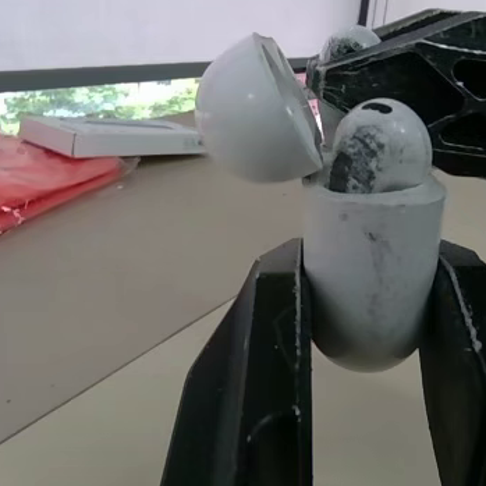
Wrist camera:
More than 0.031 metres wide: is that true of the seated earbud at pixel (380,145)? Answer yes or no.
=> No
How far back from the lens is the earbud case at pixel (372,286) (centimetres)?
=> Around 7 centimetres
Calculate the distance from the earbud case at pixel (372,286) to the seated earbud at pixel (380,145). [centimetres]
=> Around 2 centimetres
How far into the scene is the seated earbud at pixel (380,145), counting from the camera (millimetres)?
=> Around 71 millimetres
